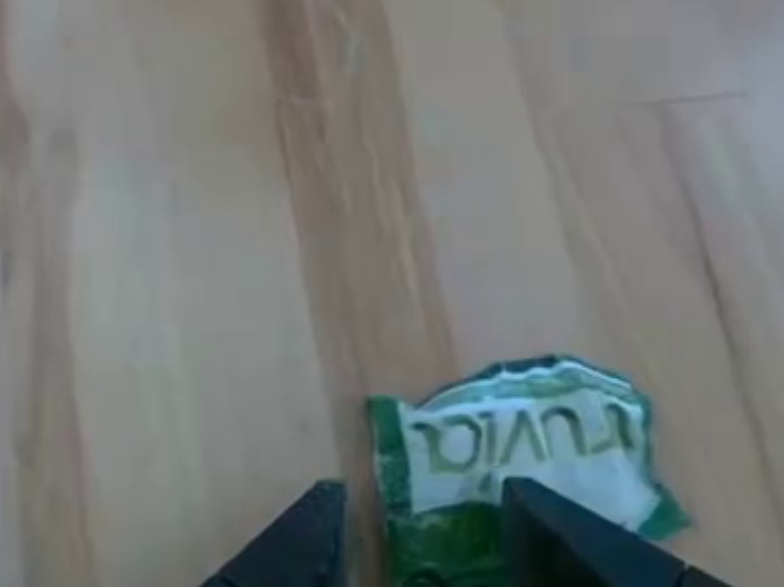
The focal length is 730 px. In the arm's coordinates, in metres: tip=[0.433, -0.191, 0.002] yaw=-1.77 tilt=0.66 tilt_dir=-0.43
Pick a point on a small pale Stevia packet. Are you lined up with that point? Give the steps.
Small pale Stevia packet: at (547, 420)
Spot straight below the gripper: (418, 501)
Error right in the picture ≈ 0.019 m
Error up in the picture ≈ 0.012 m
Picture right, in the arm's axes = (cos(yaw), sin(yaw)) = (cos(-1.77), sin(-1.77)) = (-0.198, -0.980)
Picture up, in the arm's axes = (-sin(yaw), cos(yaw)) = (0.980, -0.198)
Move = error right · picture right + error up · picture up = 0.019 · (-0.198, -0.980) + 0.012 · (0.980, -0.198) = (0.008, -0.021) m
Target = tip + move = (0.433, -0.191) + (0.008, -0.021) = (0.441, -0.212) m
Distance to move = √(0.008² + (-0.021)²) = 0.022 m
Lined up (within 0.02 m)? 0.022 ≥ 0.02, so no
